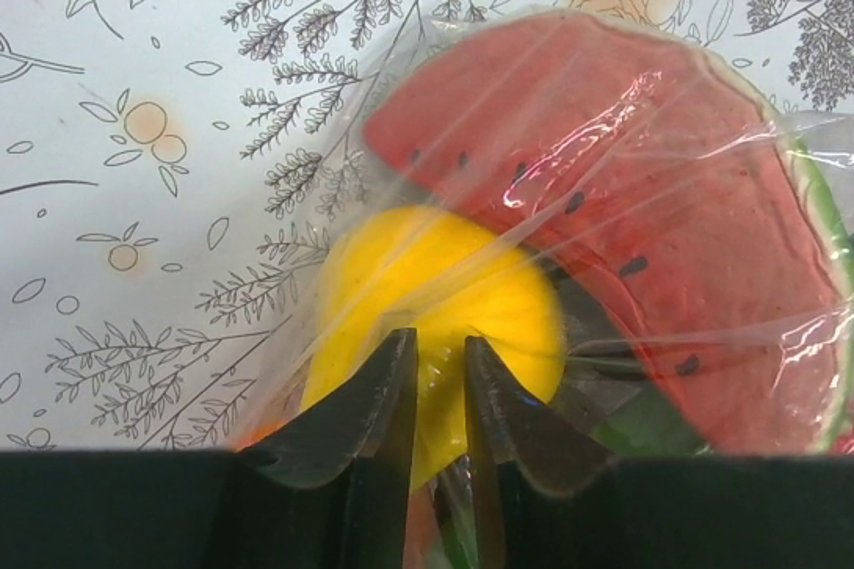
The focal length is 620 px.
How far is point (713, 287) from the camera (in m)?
0.136
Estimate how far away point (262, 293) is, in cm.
20.6
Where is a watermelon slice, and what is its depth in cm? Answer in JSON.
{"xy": [610, 141], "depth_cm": 14.7}
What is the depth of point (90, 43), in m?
0.178
